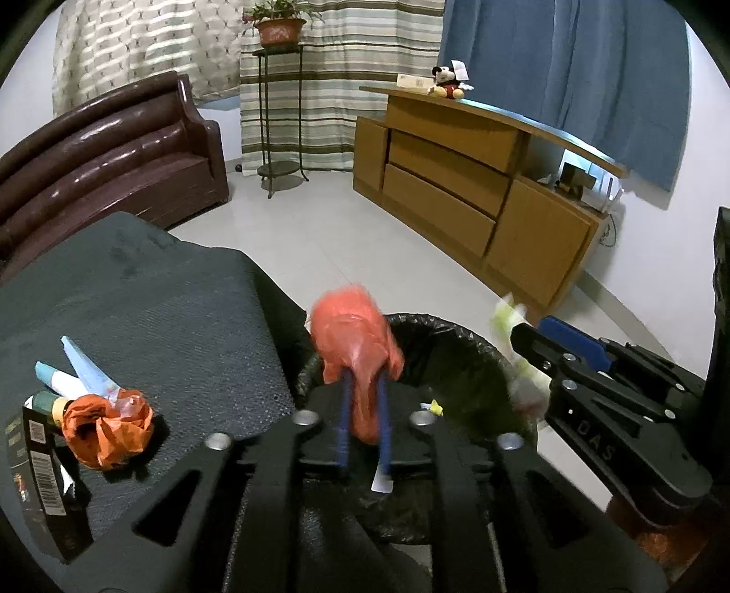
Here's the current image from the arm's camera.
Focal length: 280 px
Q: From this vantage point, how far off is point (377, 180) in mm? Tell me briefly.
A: 1370 mm from the camera.
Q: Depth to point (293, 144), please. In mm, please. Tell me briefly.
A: It's roughly 1625 mm from the lens.
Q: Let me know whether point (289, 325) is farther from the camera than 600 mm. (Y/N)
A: N
